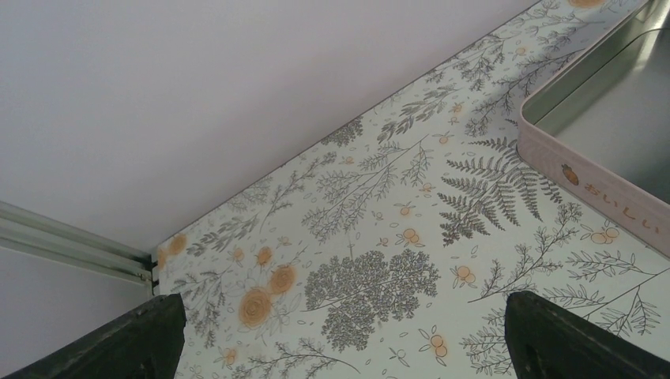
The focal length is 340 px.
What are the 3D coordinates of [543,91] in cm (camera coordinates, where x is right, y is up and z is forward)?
(17.6, 8.2, 28.8)

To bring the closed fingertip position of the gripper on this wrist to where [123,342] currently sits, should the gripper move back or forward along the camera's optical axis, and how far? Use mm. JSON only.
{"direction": "back", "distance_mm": 25}

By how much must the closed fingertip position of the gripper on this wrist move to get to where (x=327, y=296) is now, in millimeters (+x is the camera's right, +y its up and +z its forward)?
(-10, -70, 236)

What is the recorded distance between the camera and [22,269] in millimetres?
353

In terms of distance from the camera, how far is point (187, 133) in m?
0.372

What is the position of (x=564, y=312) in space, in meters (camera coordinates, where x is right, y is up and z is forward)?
(0.050, -0.027, 0.075)

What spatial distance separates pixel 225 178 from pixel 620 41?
1.436ft

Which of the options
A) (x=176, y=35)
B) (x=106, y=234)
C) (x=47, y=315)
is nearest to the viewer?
(x=176, y=35)

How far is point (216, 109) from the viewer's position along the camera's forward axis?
1.194ft

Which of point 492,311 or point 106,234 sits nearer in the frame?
point 492,311

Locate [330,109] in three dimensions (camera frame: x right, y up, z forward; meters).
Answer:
(-0.007, 0.097, 0.417)

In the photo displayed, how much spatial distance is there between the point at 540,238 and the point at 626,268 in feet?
0.187

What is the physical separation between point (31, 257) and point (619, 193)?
550mm

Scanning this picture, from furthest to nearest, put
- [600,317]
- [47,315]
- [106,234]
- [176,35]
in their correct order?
[106,234]
[47,315]
[176,35]
[600,317]

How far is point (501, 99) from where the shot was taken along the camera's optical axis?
354 mm

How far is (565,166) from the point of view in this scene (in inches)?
10.49

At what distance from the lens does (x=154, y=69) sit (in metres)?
0.311

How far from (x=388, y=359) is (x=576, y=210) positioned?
19.8 centimetres

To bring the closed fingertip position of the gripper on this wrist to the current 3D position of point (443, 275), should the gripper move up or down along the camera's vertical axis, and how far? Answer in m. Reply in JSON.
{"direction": "down", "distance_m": 0.041}

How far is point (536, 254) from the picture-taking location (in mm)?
276

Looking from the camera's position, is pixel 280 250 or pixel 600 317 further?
pixel 280 250

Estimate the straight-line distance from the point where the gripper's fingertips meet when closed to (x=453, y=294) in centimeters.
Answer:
22.1

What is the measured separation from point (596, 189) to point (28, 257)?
0.543 metres

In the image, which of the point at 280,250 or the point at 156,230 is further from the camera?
the point at 156,230

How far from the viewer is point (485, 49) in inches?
15.47

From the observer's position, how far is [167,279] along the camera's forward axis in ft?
1.394

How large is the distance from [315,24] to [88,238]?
372mm
